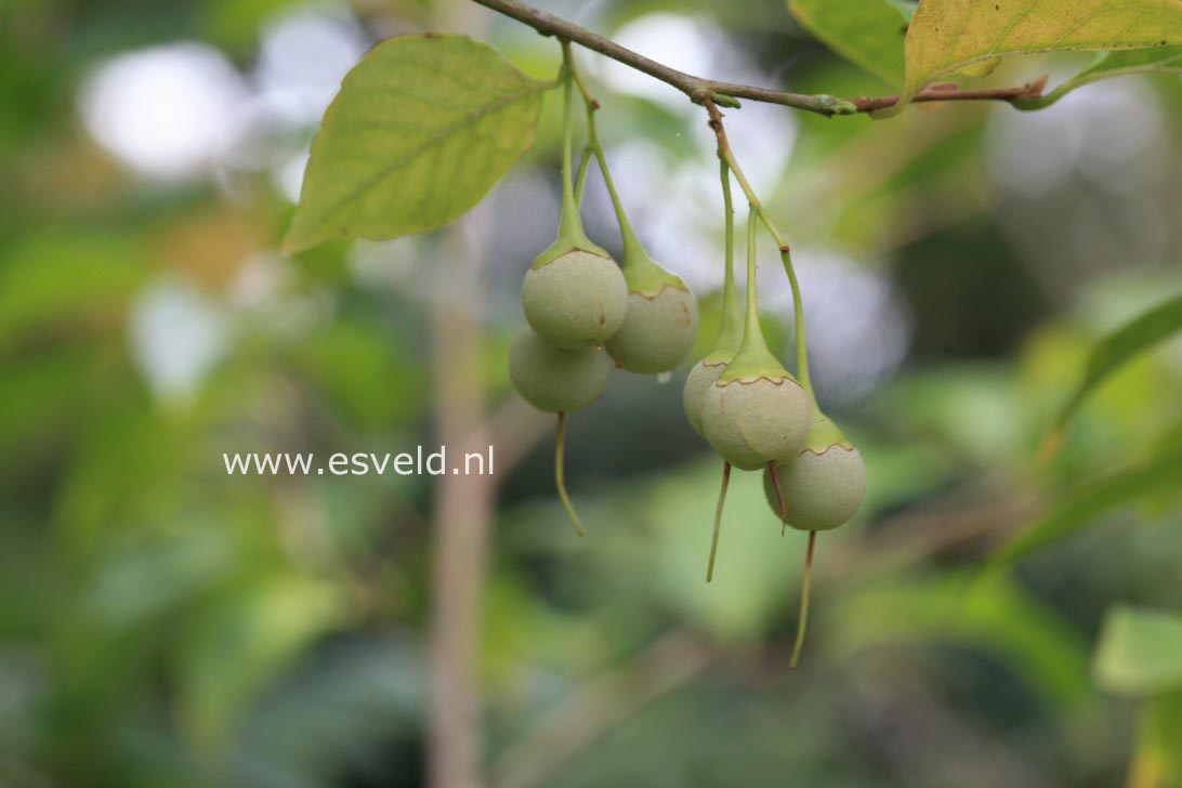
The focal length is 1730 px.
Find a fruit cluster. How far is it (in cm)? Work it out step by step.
Position in the image: (660, 343)
Edges: (556, 239), (850, 517)
Size in pixels = √((850 - 556)² + (517 - 239)²) = 405 px
True size ≈ 4.7 cm
Distance = focal length × true size / size in pixels = 1730 × 4.7 / 405 = 20.1 cm
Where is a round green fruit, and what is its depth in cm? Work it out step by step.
Position in the image: (756, 420)
Edges: (703, 421), (810, 420)
Size in pixels = √((810 - 703)² + (421 - 420)²) = 107 px
True size ≈ 1.2 cm
Distance = focal length × true size / size in pixels = 1730 × 1.2 / 107 = 19.4 cm
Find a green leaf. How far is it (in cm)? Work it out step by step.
Position in the image: (414, 140)
Edges: (284, 241), (515, 68)
Size in pixels = √((515 - 284)² + (241 - 68)²) = 289 px
True size ≈ 3.6 cm
Distance = focal length × true size / size in pixels = 1730 × 3.6 / 289 = 21.6 cm
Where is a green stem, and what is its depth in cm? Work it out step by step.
Position in the image: (783, 250)
Edges: (709, 104), (816, 402)
Size in pixels = √((816 - 709)² + (402 - 104)²) = 317 px
True size ≈ 3.6 cm
Distance = focal length × true size / size in pixels = 1730 × 3.6 / 317 = 19.6 cm
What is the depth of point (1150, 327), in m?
0.266
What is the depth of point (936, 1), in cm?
19.5
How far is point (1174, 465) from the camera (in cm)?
27.4
